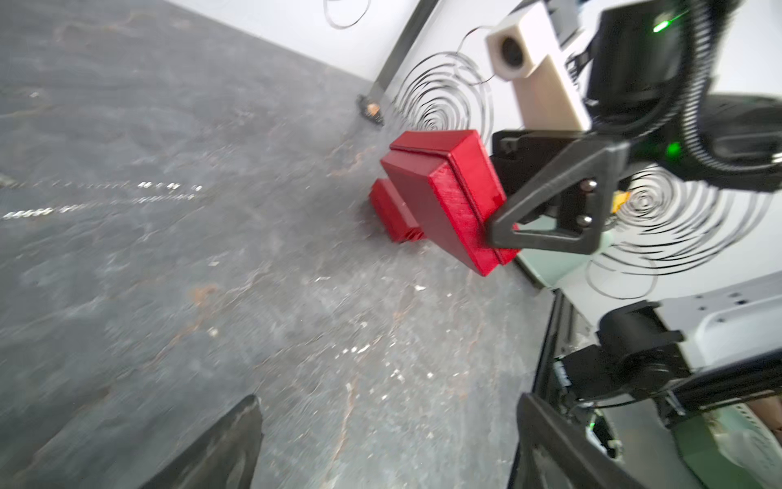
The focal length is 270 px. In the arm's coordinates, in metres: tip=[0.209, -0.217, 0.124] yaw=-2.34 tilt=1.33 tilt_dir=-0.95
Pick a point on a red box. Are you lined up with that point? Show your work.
Red box: at (403, 228)
Going straight down, the gripper lands at: (269, 463)
Error right in the image ~ 0.093 m
Error up in the image ~ 0.239 m
Image right, in the arm's axes = (cos(yaw), sin(yaw)) = (cos(-2.34), sin(-2.34)) = (-0.696, -0.718)
Image up, in the arm's axes = (-sin(yaw), cos(yaw)) = (0.718, -0.696)
Move = error right * image right + error up * image up = 0.093 * (-0.696, -0.718) + 0.239 * (0.718, -0.696) = (0.107, -0.233) m
Target = tip + move = (0.209, -0.217) + (0.107, -0.233) = (0.316, -0.450) m
Distance to move = sqrt(0.107**2 + (-0.233)**2) = 0.256 m
Lined up (within 0.02 m)? 0.256 >= 0.02, so no
